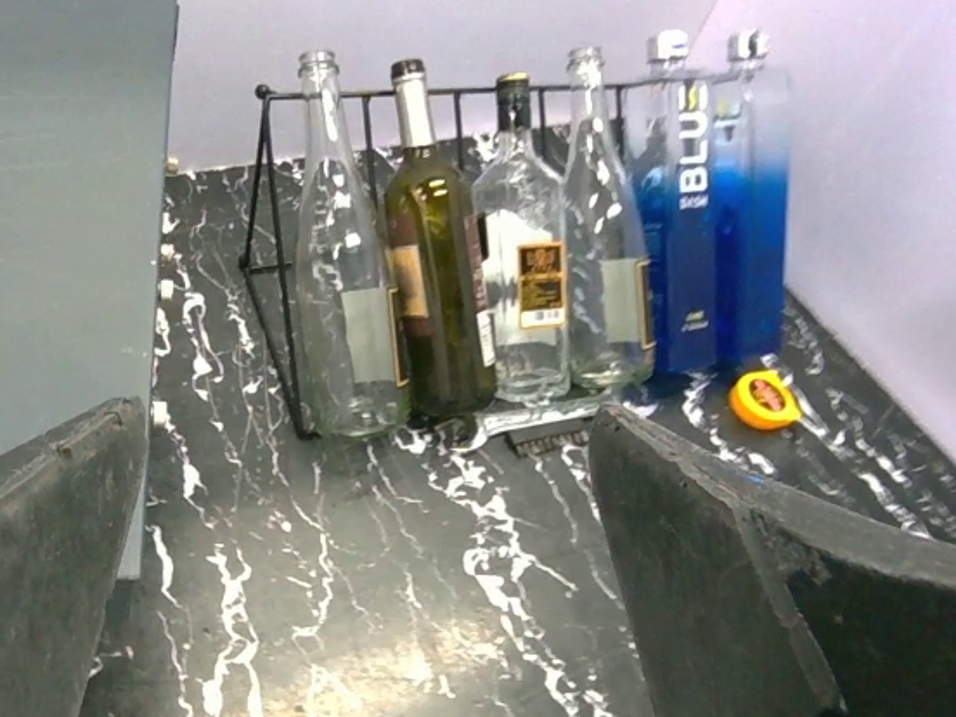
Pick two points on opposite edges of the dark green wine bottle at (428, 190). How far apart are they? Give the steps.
Actual size ~ 29.2 cm
Endpoints: (410, 59), (459, 414)
Size in pixels = sqrt((459 - 410)**2 + (414 - 59)**2) = 358 px
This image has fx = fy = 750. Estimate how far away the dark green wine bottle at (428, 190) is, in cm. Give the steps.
Depth = focal length * actual size / size in pixels = 750 * 29.2 / 358 = 61.2 cm
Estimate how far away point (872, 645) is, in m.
0.07
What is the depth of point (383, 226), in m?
0.61
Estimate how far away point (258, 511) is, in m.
0.58
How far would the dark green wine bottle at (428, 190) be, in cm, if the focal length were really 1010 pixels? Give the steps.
Depth = focal length * actual size / size in pixels = 1010 * 29.2 / 358 = 82.4 cm
